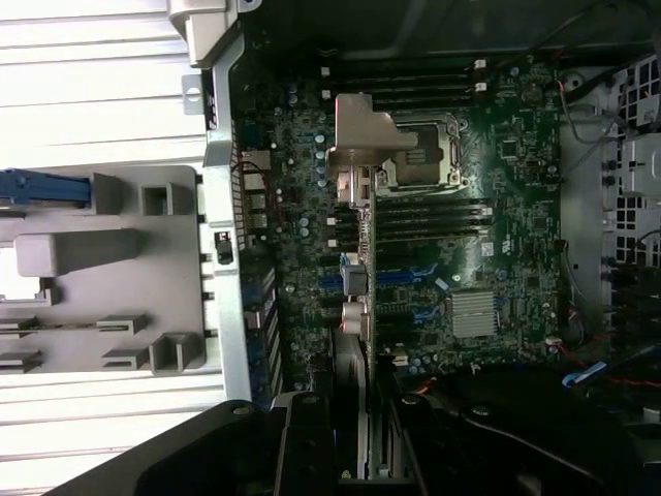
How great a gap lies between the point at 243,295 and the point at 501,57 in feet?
1.072

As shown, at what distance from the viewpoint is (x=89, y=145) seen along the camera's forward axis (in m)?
0.403

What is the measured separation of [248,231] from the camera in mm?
370

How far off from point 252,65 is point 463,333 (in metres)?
0.309

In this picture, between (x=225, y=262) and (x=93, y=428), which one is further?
(x=93, y=428)

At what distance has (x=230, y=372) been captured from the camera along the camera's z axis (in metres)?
0.254

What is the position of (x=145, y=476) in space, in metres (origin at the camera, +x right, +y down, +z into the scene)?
(-0.034, 0.042, 0.075)

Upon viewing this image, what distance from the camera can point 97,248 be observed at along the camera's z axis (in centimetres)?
32.7

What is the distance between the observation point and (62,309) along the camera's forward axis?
1.344 feet

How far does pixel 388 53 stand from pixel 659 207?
279 mm

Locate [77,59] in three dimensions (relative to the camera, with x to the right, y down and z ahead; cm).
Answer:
(-24.7, -19.0, 39.4)

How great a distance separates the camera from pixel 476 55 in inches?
14.84

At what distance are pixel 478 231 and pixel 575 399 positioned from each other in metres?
0.163

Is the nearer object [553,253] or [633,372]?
[633,372]

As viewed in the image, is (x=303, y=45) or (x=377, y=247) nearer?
(x=303, y=45)

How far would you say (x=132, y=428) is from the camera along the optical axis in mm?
430

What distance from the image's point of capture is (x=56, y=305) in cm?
40.9

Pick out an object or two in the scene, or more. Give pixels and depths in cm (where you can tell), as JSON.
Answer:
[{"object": "board", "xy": [516, 207], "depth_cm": 39.8}, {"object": "gpu", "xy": [354, 207]}]
